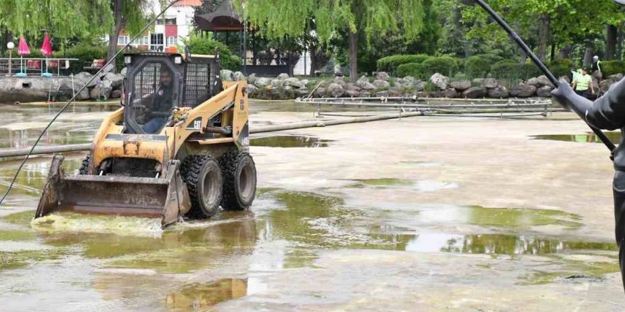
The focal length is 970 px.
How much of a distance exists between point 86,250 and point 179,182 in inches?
66.9

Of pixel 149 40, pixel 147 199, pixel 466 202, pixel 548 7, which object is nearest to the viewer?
pixel 147 199

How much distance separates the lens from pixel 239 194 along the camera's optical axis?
12.1 meters

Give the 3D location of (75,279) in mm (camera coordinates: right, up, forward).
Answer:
(-1994, -1039, 8099)

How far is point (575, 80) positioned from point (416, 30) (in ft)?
52.6

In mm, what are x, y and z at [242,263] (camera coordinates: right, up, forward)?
(-644, -987, 8932)

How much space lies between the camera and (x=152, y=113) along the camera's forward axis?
11.9 meters

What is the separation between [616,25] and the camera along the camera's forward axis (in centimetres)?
4164

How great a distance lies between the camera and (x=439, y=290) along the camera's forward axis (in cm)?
782

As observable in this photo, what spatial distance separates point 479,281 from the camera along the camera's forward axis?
823 centimetres

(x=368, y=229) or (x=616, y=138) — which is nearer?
(x=368, y=229)

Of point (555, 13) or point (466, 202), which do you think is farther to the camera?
point (555, 13)

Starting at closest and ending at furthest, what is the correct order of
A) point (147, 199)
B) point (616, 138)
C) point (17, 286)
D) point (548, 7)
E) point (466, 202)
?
point (17, 286)
point (147, 199)
point (466, 202)
point (616, 138)
point (548, 7)

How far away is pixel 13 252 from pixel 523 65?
37898 mm

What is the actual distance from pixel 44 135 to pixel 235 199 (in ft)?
40.8

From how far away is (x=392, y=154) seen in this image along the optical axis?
1901 cm

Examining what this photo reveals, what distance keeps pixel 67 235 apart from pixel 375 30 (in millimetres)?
37166

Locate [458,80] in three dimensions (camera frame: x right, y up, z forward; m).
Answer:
(6.66, 3.49, 44.86)

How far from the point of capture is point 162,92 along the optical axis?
1193cm

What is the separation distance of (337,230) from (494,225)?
72.0 inches

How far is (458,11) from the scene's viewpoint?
66.6 m

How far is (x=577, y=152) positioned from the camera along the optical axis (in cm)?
1947

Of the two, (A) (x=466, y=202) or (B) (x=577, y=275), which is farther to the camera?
(A) (x=466, y=202)
